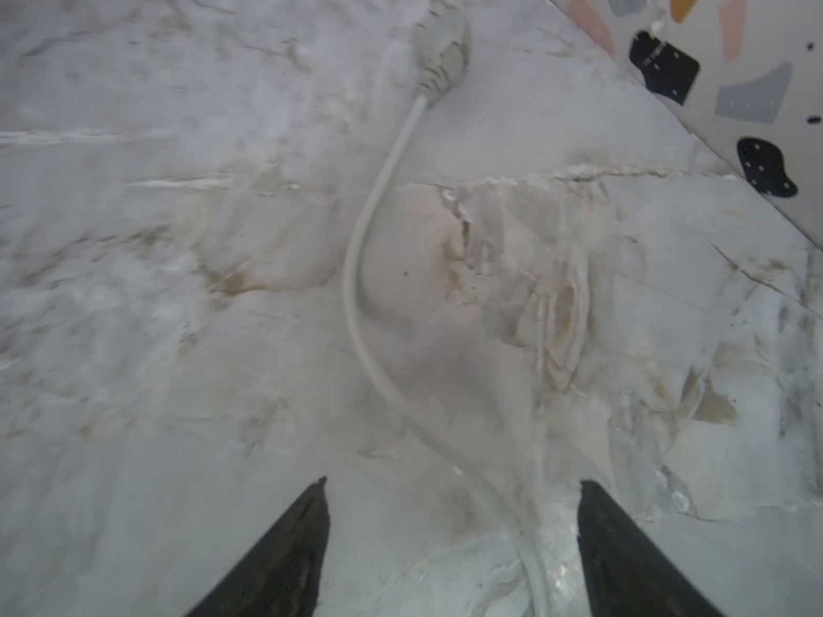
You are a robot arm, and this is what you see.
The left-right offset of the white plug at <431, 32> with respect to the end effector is 0.02 m left.
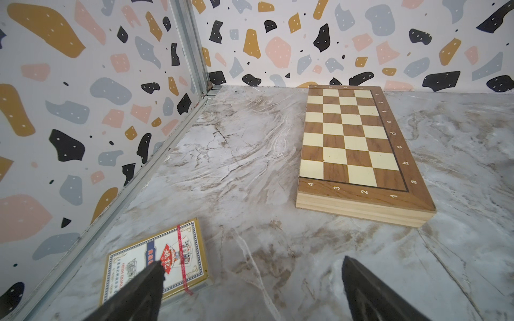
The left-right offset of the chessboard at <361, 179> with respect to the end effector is 0.11 m right.
